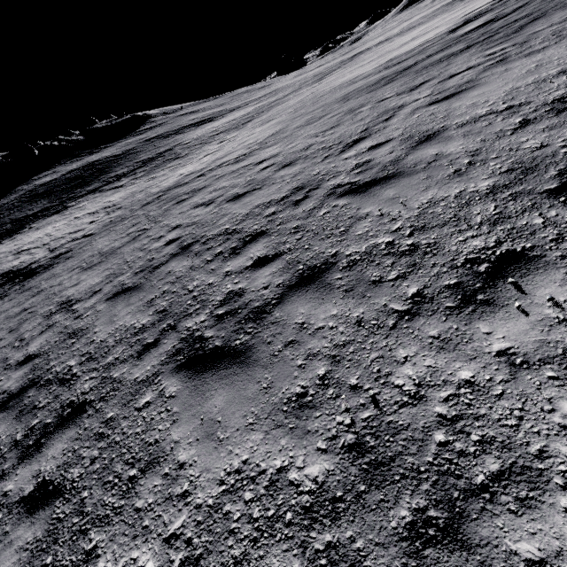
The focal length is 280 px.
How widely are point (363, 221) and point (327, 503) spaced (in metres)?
3.68

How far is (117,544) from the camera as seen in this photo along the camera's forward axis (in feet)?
8.21

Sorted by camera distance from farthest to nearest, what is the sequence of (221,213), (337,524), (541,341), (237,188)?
(237,188) > (221,213) > (541,341) > (337,524)

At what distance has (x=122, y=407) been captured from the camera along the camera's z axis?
375 cm

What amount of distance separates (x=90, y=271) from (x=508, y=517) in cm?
1079

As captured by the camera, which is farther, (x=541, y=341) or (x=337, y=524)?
(x=541, y=341)

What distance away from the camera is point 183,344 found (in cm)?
416

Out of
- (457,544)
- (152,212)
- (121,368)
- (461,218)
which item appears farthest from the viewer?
(152,212)

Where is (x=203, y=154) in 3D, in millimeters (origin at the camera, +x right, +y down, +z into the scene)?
(-5882, -9456, 20797)

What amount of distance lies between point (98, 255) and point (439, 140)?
1106 centimetres

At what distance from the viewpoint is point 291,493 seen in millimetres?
2193

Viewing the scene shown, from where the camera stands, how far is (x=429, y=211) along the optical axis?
396cm

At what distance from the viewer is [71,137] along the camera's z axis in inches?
2517

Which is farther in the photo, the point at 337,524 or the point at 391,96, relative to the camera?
the point at 391,96

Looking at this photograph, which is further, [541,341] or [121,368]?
[121,368]

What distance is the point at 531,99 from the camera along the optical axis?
5.08 meters

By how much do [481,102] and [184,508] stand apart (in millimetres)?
8334

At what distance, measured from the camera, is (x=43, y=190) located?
36.2 meters

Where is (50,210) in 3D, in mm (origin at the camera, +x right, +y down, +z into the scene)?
(-23558, -7404, 28719)

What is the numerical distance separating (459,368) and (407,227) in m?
2.19

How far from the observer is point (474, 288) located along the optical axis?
2781 mm

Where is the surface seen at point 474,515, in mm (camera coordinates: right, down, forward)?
(1138, 1381, 1689)

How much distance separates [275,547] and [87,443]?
288cm
